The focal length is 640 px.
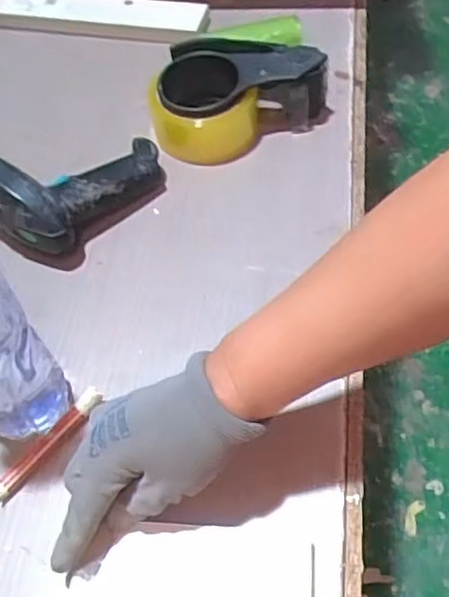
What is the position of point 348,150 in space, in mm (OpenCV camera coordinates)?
(117, -139, 613)

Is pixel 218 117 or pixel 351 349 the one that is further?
pixel 218 117

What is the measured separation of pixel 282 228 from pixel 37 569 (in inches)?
13.03

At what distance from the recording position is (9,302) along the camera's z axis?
0.401 m

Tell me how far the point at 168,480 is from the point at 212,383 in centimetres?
6.1

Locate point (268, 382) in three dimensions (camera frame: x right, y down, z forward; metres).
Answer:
(0.024, 0.045, 0.344)

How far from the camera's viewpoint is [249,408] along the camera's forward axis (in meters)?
0.352

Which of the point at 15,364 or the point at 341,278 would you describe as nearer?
the point at 341,278

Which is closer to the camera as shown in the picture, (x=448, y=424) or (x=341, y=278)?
(x=341, y=278)

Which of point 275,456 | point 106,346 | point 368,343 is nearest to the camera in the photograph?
point 368,343

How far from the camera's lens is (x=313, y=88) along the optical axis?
61.6 cm

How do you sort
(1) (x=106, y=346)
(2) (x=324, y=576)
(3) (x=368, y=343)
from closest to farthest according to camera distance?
(3) (x=368, y=343) < (2) (x=324, y=576) < (1) (x=106, y=346)

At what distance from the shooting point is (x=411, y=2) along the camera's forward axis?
237.0 centimetres

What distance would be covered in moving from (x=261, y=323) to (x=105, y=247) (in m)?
0.246

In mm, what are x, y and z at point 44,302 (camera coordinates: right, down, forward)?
(-149, 4, 530)

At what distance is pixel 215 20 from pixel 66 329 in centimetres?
41.9

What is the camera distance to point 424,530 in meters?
1.177

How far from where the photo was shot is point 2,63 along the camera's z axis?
2.336ft

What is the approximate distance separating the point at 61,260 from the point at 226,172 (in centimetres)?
17.3

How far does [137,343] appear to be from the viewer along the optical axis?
0.506m

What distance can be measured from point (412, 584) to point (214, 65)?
0.955 m

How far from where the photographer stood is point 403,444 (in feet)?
4.203

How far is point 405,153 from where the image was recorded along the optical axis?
1830 mm
